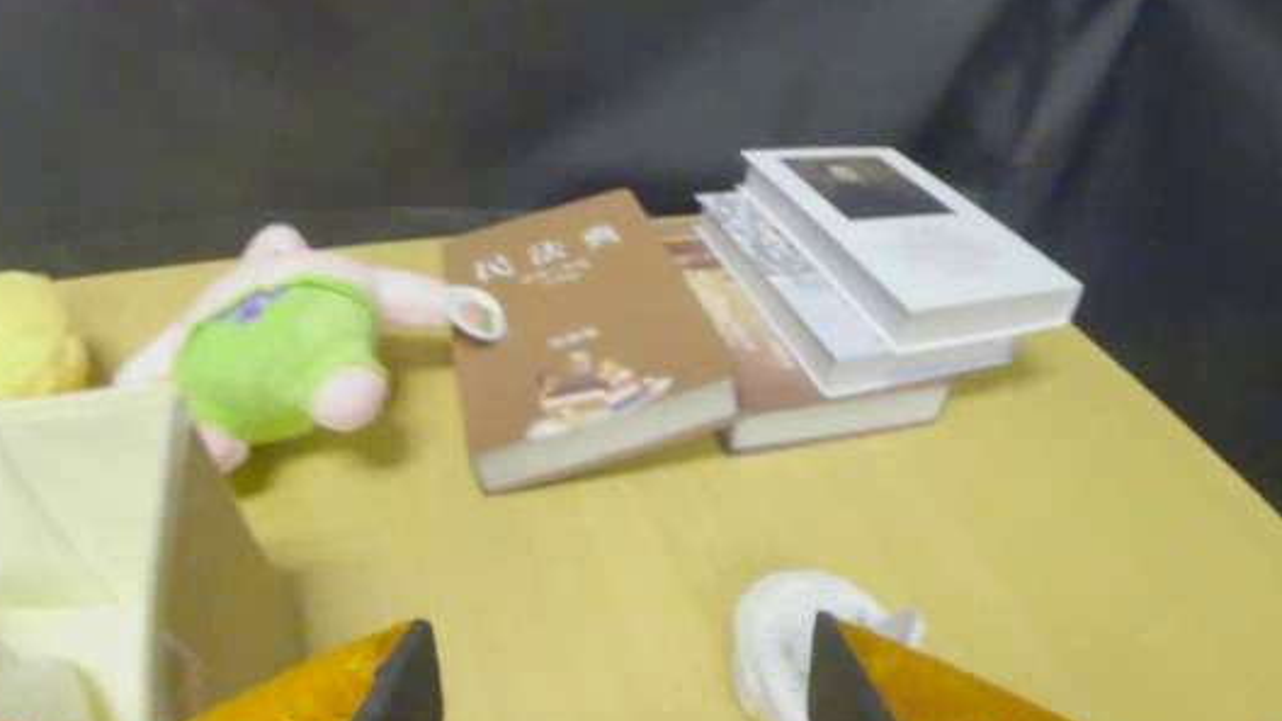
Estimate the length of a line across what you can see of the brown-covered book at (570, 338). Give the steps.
Actual size ~ 16.7 cm
Edge pixels: (454, 373), (694, 301)
Size in pixels = sqrt((694 - 454)**2 + (373 - 301)**2) = 251 px
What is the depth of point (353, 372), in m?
0.428
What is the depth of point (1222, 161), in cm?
80.6
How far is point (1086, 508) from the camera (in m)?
0.474
